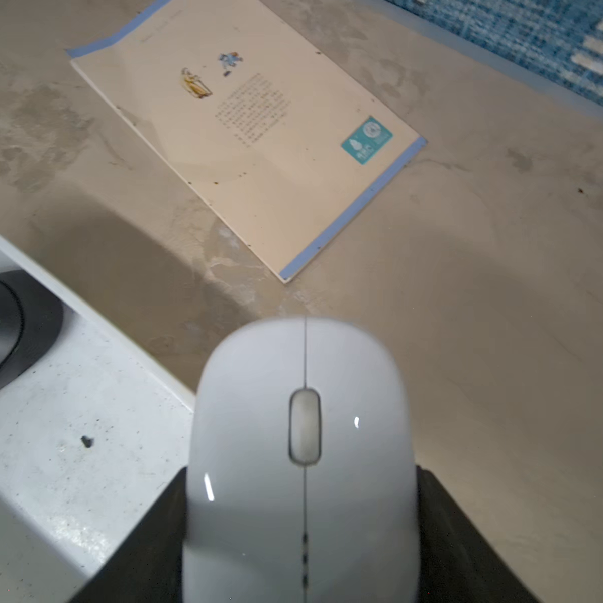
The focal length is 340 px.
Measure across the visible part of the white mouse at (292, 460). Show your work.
Physical span ~ 5.3 cm
Edge pixels: (189, 460), (413, 460)
Span in pixels = 413 - 189 = 224 px
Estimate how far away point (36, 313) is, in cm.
21.9
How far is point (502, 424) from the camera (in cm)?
23.1
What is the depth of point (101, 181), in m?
0.27
